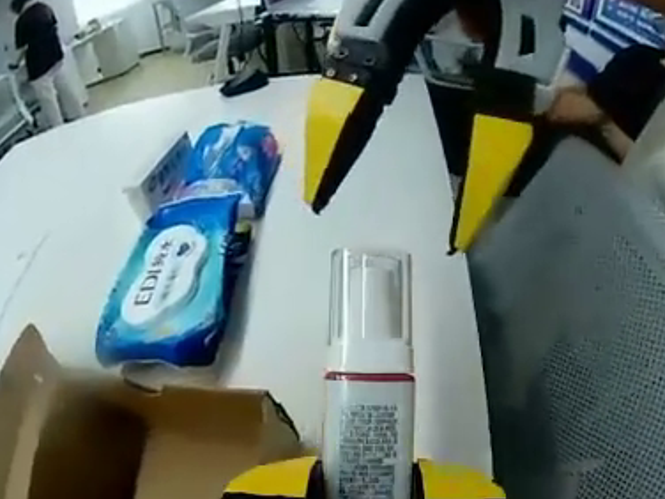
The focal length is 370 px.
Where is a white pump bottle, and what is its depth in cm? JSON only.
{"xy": [368, 420], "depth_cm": 10.2}
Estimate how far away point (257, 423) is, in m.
0.210
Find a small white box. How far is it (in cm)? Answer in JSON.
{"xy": [156, 174], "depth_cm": 36.2}
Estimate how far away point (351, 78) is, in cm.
11.3
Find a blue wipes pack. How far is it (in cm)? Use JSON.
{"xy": [175, 285], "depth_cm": 27.7}
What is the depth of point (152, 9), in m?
2.776
